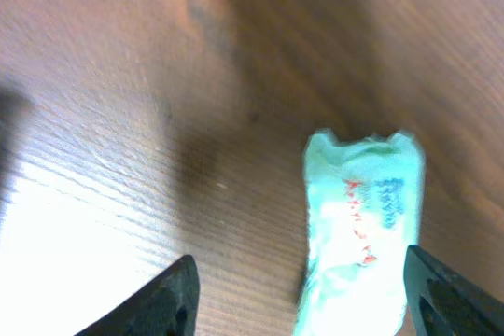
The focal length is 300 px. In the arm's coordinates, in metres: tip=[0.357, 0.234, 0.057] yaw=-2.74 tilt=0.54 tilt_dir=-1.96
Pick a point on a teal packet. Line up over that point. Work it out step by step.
Teal packet: pixel (354, 253)
Where the gripper would land: (243, 228)
Gap right in the image ≈ 0.045 m
Gap up in the image ≈ -0.008 m
Image right, in the arm's axes = (cos(yaw), sin(yaw)) = (cos(-2.74), sin(-2.74)) = (-0.920, -0.391)
Image up, in the arm's axes = (-sin(yaw), cos(yaw)) = (0.391, -0.920)
Move = gap right × image right + gap up × image up = 0.045 × (-0.920, -0.391) + (-0.008) × (0.391, -0.920) = (-0.045, -0.010) m
New position = tip + move = (0.357, 0.234) + (-0.045, -0.010) = (0.312, 0.224) m
Distance to move = √((-0.045)² + (-0.010)²) = 0.046 m
Already lined up (within 0.02 m)? 0.046 ≥ 0.02, so no
